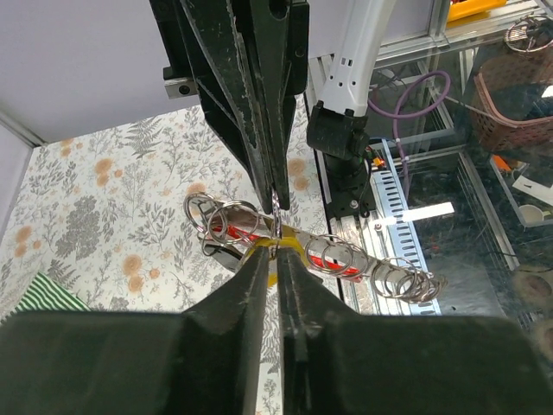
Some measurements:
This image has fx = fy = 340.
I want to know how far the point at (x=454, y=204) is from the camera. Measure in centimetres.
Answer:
around 53.6cm
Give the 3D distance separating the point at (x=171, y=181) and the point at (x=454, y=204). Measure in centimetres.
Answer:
around 53.2cm
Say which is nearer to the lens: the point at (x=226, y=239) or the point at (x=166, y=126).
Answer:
the point at (x=226, y=239)
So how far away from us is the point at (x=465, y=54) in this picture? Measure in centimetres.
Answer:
around 68.3cm
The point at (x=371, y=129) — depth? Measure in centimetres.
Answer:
around 64.5cm
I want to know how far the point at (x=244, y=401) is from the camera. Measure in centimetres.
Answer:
around 7.0cm
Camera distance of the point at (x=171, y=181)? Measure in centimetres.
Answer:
around 69.6cm
